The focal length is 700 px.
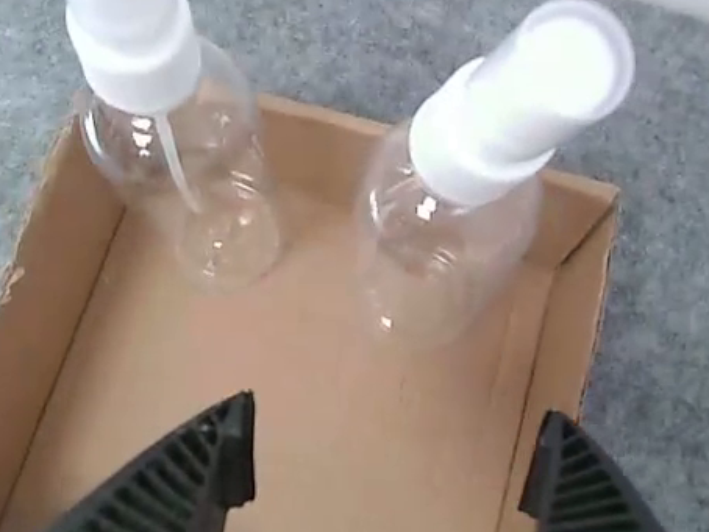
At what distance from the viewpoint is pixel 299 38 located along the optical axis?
27.5 cm

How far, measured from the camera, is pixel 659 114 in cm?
26.7

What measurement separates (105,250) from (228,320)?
0.049 m

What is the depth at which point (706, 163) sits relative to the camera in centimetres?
26.1

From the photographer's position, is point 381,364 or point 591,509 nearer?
point 591,509

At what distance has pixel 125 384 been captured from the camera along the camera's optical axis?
22.8cm

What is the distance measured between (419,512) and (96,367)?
11.5 centimetres

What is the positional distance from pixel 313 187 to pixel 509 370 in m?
0.091

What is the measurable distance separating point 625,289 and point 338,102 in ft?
0.400

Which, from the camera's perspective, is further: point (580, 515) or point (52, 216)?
point (52, 216)

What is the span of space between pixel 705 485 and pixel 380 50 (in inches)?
7.43

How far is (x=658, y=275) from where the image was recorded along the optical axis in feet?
0.810

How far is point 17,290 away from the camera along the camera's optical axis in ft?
0.640

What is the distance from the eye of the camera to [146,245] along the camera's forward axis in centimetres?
24.2

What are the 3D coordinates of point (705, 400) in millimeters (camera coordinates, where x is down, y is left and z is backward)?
(44, -114, -234)

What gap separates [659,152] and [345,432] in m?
0.152

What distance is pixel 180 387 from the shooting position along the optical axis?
0.228 m

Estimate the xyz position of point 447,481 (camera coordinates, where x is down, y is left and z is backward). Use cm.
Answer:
(6.8, -2.9, -22.1)

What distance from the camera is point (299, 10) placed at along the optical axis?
280 mm

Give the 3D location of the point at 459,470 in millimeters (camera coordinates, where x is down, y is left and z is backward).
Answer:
(65, -34, -222)

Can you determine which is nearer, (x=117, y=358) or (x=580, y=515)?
(x=580, y=515)
